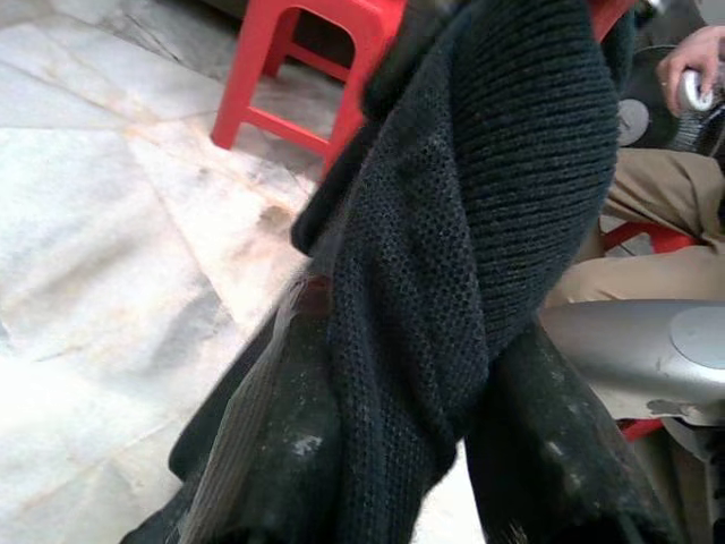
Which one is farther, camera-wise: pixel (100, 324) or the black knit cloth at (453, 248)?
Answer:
pixel (100, 324)
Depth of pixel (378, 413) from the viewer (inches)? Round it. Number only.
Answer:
2
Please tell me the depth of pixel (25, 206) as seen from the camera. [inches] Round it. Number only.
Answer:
32
